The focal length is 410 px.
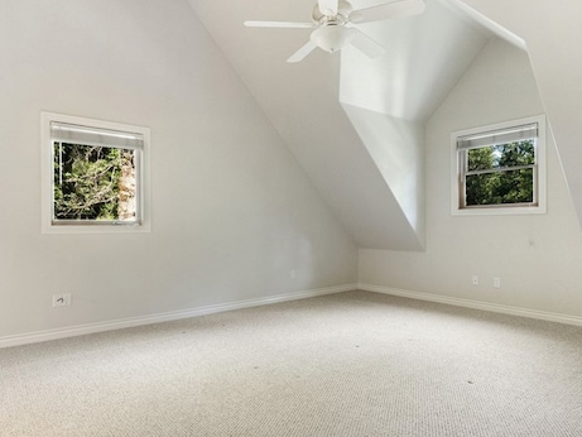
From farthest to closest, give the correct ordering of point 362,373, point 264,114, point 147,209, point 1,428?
point 264,114
point 147,209
point 362,373
point 1,428

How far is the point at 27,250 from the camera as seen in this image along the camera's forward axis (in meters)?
3.34

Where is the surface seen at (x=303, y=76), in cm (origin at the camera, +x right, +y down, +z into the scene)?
(12, -143, 412)

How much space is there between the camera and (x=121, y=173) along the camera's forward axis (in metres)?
3.96

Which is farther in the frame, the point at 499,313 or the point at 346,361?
the point at 499,313

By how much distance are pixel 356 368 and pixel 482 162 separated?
10.3 ft

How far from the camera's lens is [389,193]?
479 cm

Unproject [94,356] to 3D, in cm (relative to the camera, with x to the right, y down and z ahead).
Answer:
(-150, 106, 304)

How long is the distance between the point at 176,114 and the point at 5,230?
1.90m

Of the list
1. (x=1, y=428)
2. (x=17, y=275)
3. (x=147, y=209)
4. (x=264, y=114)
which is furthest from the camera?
(x=264, y=114)

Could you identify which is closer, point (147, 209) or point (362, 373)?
point (362, 373)

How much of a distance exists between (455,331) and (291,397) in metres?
2.06

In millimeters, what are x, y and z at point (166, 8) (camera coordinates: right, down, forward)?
(-1276, -2138, 4123)

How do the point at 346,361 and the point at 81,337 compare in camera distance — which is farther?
the point at 81,337

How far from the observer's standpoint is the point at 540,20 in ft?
8.50

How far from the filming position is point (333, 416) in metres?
2.14

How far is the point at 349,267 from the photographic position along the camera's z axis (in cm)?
605

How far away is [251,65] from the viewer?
14.6 ft

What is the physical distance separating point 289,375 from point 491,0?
9.01 feet

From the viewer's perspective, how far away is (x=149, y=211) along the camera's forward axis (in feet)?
13.2

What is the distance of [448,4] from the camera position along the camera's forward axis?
11.9 feet

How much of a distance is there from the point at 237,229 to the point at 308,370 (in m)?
2.25

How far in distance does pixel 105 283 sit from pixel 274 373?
197cm
